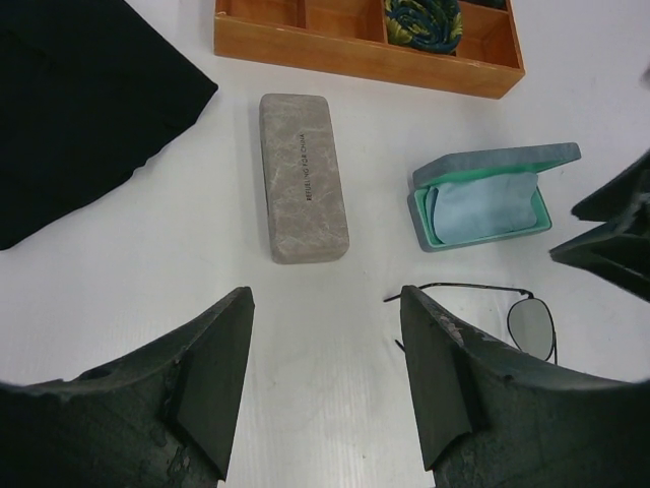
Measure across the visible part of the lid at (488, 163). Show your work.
True span: about 16.7 cm
Opposite edges: (413, 174), (580, 151)
Apparent span = sqrt((580 - 413)^2 + (174 - 151)^2) = 169 px
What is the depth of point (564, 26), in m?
0.574
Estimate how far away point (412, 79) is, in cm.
45.2
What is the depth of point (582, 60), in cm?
56.2
